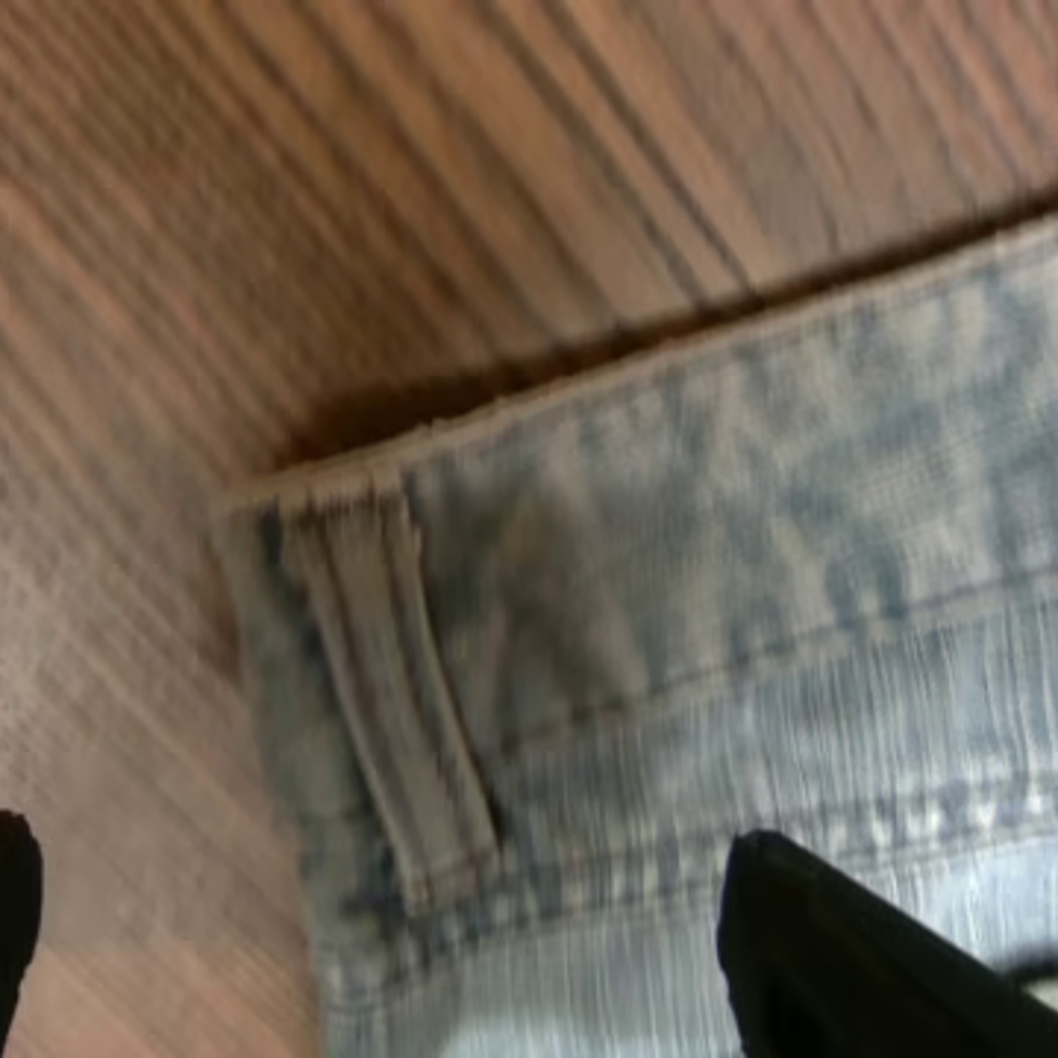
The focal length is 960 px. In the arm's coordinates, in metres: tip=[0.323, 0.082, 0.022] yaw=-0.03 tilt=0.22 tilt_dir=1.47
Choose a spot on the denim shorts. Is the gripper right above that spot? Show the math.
Denim shorts: at (850, 583)
Spot straight below the gripper: (378, 731)
Offset right in the picture ≈ 0.059 m
Offset up in the picture ≈ 0.021 m
Picture right, in the arm's axes = (cos(yaw), sin(yaw)) = (cos(-0.03), sin(-0.03)) = (1.000, -0.030)
Picture up, in the arm's axes = (-sin(yaw), cos(yaw)) = (0.030, 1.000)
Move = offset right * picture right + offset up * picture up = 0.059 * (1.000, -0.030) + 0.021 * (0.030, 1.000) = (0.060, 0.019) m
New position = tip + move = (0.323, 0.082) + (0.060, 0.019) = (0.383, 0.101) m
Distance to move = sqrt(0.060^2 + 0.019^2) = 0.063 m
Lined up (within 0.02 m)? 0.063 >= 0.02, so no
